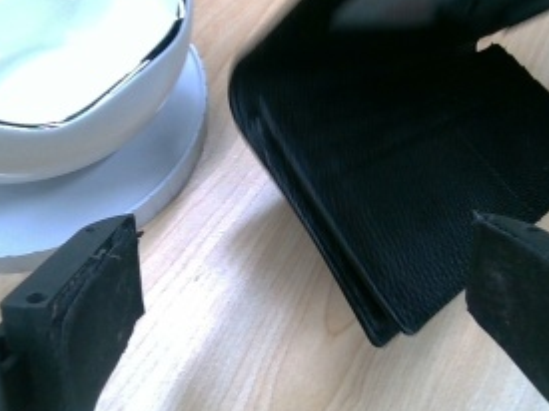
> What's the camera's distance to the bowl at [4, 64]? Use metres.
Approx. 0.200 metres
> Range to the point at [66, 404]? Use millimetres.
Approx. 67 millimetres
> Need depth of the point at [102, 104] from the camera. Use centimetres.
Approx. 13.4 centimetres
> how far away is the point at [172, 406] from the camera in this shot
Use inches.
Approx. 6.1 inches
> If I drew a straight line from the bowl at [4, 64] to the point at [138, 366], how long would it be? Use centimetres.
Approx. 15.4 centimetres
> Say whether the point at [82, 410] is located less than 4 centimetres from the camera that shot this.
No
